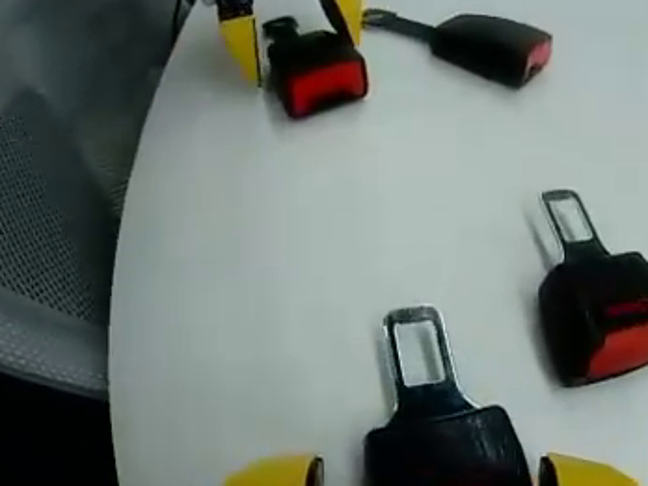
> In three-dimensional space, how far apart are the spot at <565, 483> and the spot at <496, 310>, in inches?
~3.4 inches
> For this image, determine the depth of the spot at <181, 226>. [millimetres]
~200 millimetres
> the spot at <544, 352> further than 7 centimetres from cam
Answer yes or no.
Yes
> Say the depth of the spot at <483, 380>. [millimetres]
~133 millimetres
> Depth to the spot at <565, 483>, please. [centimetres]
~6.9 centimetres
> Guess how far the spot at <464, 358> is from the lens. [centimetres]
~13.9 centimetres
